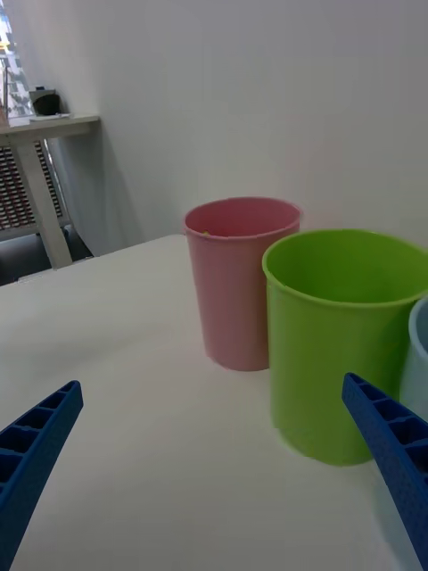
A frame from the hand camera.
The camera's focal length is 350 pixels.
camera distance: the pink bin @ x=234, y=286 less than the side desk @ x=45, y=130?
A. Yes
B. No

A. Yes

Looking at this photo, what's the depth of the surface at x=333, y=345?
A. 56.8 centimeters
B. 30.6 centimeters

B. 30.6 centimeters

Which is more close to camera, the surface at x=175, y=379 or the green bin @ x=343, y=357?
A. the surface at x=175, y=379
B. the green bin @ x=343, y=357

B. the green bin @ x=343, y=357

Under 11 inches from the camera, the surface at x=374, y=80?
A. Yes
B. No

B. No

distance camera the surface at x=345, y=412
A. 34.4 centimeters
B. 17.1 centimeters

A. 34.4 centimeters

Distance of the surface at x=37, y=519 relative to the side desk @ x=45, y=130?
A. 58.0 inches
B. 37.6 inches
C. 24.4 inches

A. 58.0 inches

